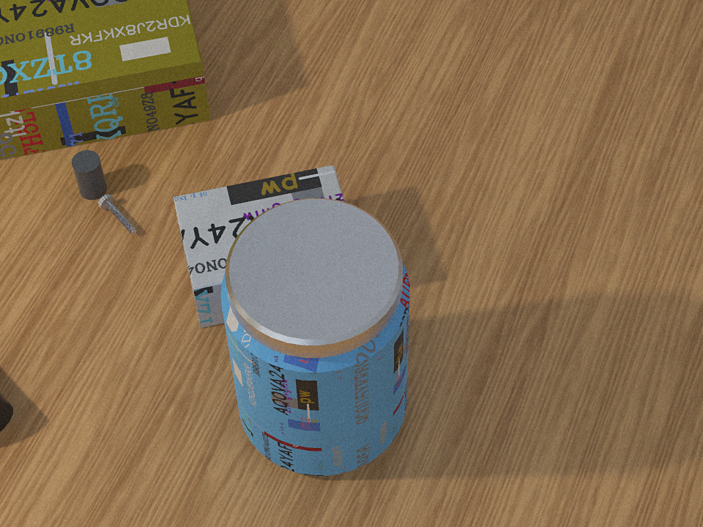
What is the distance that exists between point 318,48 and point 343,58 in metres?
0.02

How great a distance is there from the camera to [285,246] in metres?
0.69

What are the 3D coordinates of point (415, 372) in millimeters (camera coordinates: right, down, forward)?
(35, 59, 803)

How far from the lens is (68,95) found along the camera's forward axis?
0.86 m

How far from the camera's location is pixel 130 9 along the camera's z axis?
883mm

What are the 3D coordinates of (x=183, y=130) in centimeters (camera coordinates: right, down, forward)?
(-10.2, -8.1, 90.0)

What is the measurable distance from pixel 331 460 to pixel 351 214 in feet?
0.44

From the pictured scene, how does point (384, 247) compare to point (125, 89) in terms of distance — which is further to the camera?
point (125, 89)

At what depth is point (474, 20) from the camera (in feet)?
3.11

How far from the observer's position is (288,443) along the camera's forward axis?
2.422ft

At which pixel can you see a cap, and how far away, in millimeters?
(89,175), 852 millimeters

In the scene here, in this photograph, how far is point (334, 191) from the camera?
82.2 cm

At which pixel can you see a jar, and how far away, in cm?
(318, 334), 66.2 cm

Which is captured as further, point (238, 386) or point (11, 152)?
point (11, 152)

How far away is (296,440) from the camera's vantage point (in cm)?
73.3

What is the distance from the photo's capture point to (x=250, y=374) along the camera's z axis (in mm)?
701

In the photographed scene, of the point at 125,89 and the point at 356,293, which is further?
the point at 125,89

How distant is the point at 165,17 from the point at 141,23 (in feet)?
0.05

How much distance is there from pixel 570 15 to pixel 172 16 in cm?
25.7
